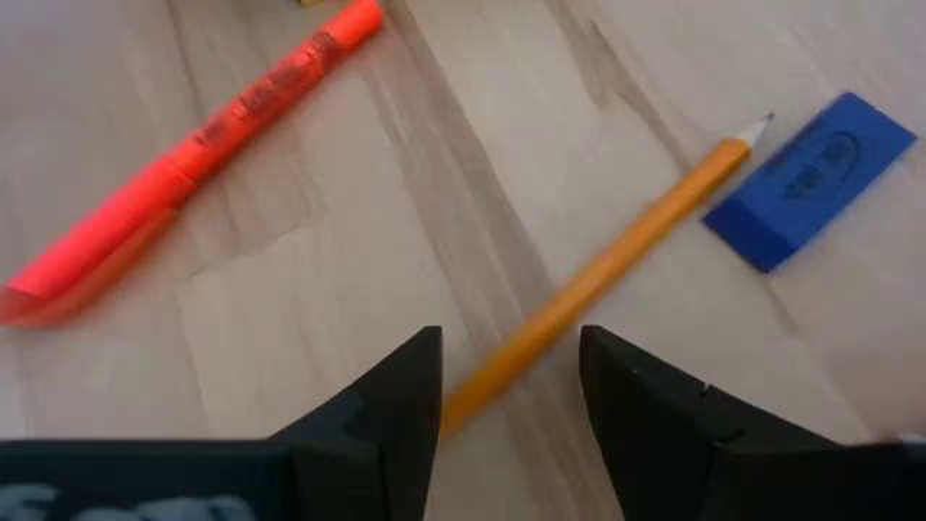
forward distance from fingertips along the tool axis to the orange pencil located at 608,261	1.2cm
tool tip to the orange pen located at 190,145	10.3cm
TCP correction for the blue eraser located at 810,177	Right 7.4cm; up 3.5cm
